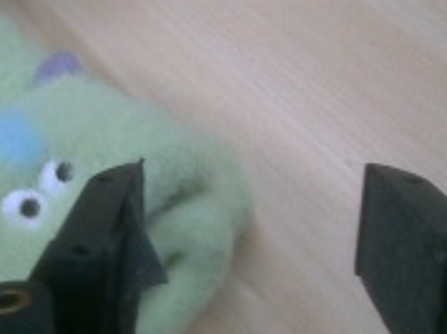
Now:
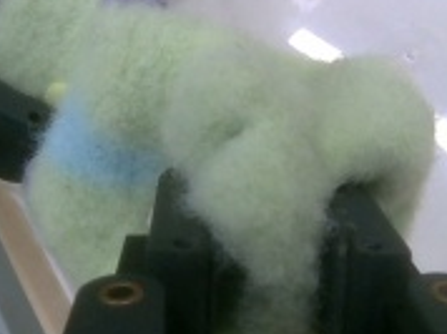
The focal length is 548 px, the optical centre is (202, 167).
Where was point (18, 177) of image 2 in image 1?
moved
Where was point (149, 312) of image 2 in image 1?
on the gripper
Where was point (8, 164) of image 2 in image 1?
moved
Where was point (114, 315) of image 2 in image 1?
on the gripper
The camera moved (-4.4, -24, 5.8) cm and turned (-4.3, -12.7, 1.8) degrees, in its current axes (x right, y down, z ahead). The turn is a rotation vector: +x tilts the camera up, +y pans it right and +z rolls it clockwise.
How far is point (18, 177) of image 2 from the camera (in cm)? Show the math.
Match in image 1: it moved, so can't triangulate
Estimated depth ~ 11.6 cm
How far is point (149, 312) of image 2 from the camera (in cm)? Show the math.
Match in image 1: it moves with the camera, so can't triangulate
Estimated depth ~ 6.3 cm
